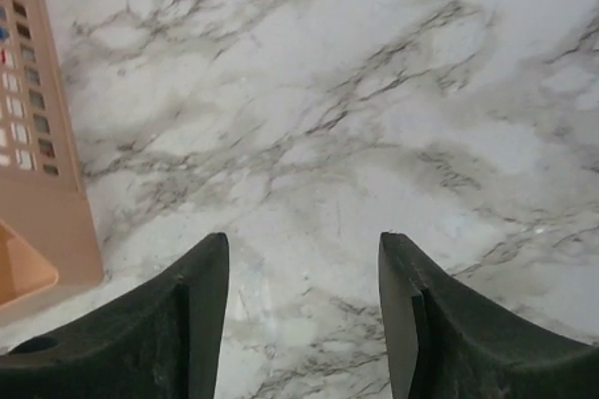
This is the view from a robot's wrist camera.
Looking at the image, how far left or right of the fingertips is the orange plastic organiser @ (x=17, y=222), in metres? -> left by 0.185 metres
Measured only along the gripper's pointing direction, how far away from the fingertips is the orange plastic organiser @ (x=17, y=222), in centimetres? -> 10.6 centimetres
